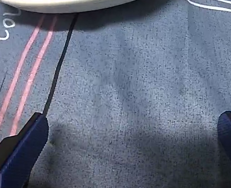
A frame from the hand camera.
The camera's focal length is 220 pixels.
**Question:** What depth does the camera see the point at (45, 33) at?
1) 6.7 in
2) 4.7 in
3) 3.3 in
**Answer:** 1

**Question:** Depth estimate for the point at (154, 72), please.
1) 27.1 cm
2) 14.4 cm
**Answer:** 2

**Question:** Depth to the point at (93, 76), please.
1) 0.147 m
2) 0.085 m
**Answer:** 1

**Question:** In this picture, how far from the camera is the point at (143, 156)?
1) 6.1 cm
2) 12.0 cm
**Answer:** 2

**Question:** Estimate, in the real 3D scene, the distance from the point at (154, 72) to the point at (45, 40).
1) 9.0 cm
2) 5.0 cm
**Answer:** 1

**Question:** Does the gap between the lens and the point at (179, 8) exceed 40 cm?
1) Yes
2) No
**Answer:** 2

